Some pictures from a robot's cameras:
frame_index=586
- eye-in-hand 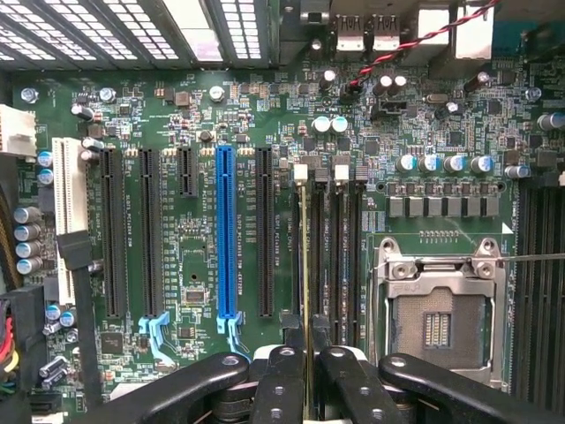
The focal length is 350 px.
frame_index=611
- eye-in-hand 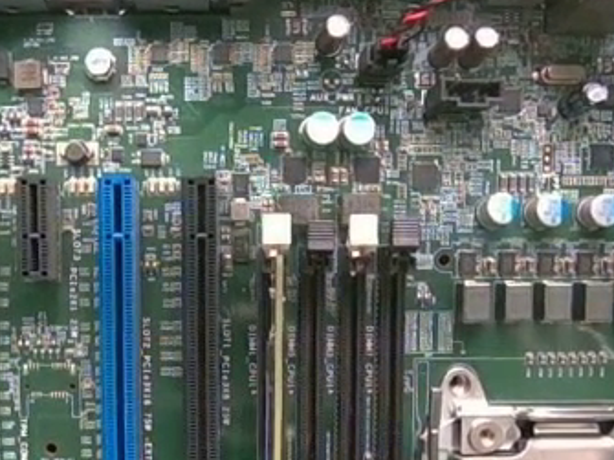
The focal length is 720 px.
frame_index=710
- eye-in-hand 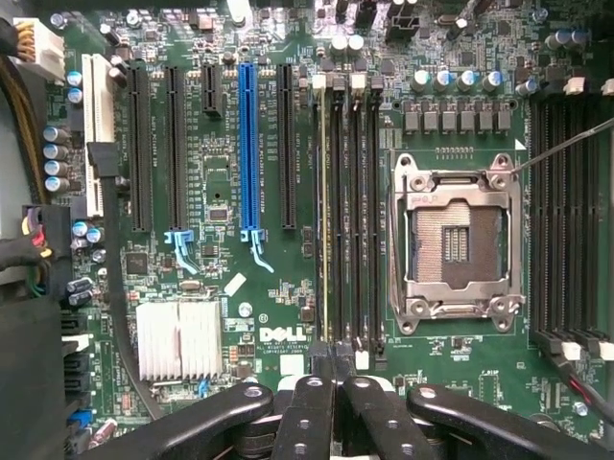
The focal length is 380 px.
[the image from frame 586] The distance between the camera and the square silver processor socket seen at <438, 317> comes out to 0.19 metres.
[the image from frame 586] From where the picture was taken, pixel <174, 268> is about 0.19 metres away.
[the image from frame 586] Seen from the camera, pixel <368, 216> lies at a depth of 0.19 metres.
